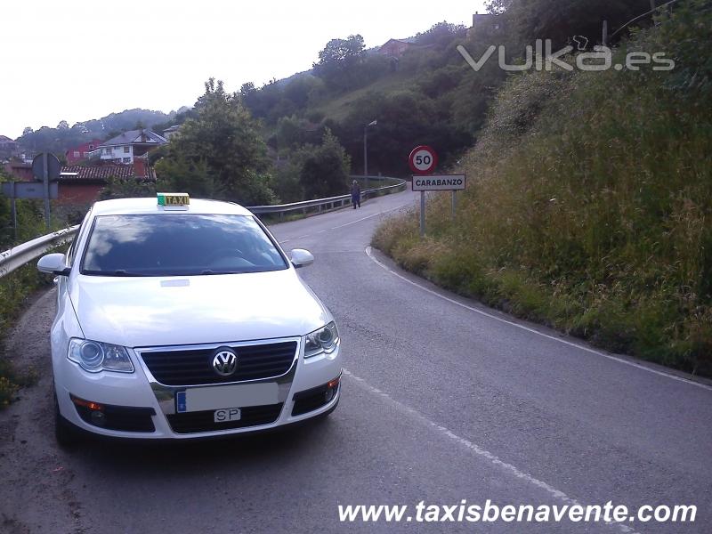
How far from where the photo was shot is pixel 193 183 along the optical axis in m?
27.9

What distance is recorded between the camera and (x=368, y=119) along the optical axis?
7506 cm

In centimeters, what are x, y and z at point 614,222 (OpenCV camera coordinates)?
(392, -68, 1139)

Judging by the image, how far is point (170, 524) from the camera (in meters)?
4.23

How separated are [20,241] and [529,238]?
33.1ft

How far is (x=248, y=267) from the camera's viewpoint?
6523 mm

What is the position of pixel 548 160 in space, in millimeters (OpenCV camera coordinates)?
(3745, -2067, 14617)

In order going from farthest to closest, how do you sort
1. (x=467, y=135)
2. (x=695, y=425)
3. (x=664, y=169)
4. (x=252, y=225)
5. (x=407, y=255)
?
(x=467, y=135), (x=407, y=255), (x=664, y=169), (x=252, y=225), (x=695, y=425)

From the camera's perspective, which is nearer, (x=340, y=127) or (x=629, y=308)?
(x=629, y=308)

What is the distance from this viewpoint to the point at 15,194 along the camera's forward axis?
15195mm

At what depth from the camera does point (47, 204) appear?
57.2ft

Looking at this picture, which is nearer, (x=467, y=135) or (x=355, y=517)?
(x=355, y=517)

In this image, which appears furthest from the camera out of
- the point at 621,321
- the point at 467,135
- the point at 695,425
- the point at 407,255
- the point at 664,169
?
the point at 467,135

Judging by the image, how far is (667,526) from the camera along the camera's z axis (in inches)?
169

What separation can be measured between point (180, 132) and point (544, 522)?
1299 inches

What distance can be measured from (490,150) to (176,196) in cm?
1633

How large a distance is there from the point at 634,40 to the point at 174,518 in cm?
1741

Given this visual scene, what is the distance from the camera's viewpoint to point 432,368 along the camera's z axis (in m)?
7.70

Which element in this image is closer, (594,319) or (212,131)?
(594,319)

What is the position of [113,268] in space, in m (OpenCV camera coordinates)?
(-2.01, 0.01, 6.24)

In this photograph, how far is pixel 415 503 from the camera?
453 cm

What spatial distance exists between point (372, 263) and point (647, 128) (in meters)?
6.29

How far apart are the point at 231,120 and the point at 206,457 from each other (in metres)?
30.9
